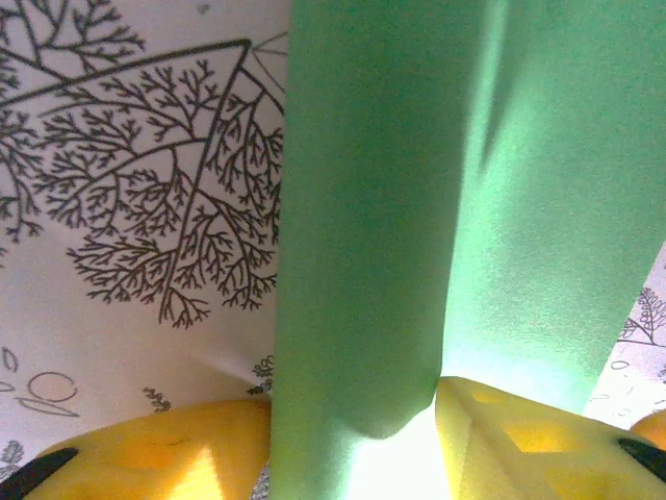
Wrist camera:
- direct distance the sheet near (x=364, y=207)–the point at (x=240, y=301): 2.8 centimeters
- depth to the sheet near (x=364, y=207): 6.7 centimeters
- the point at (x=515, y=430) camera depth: 7.0 centimeters
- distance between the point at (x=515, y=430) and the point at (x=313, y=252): 4.7 centimeters
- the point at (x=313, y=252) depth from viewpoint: 6.9 centimeters
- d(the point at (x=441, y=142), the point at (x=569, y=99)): 2.5 centimeters
